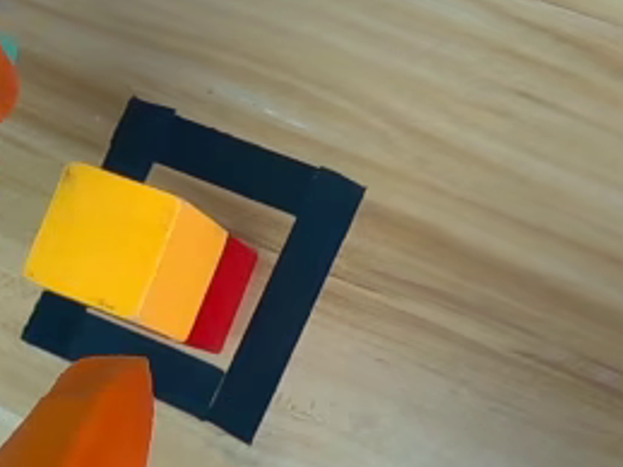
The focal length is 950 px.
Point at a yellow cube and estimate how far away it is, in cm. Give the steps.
Position in the image: (123, 244)
Edge pixels: (47, 217), (210, 282)
Apparent size = √((210 − 47)² + (282 − 217)²) = 175 px
Real size ≈ 5.2 cm
Distance from the camera = focal length × real size / apparent size = 950 × 5.2 / 175 = 28.2 cm
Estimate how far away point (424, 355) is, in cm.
33.4
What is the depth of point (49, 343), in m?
0.360
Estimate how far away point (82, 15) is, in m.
0.377
